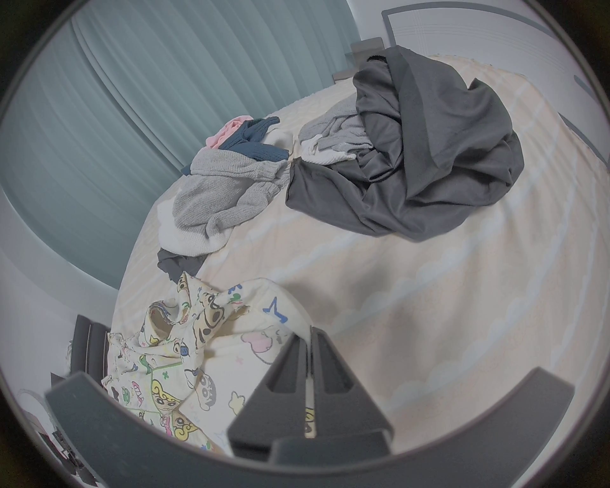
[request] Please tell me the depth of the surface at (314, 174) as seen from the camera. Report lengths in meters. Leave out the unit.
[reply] 0.231
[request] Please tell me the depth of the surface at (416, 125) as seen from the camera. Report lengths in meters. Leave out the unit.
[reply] 0.107
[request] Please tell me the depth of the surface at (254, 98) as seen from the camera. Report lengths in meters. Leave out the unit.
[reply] 0.851
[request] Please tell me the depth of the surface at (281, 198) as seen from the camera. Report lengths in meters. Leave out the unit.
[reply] 0.250
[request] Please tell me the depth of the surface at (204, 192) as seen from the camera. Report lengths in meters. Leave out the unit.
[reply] 0.238
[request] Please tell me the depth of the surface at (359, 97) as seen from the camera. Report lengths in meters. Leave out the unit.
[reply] 0.191
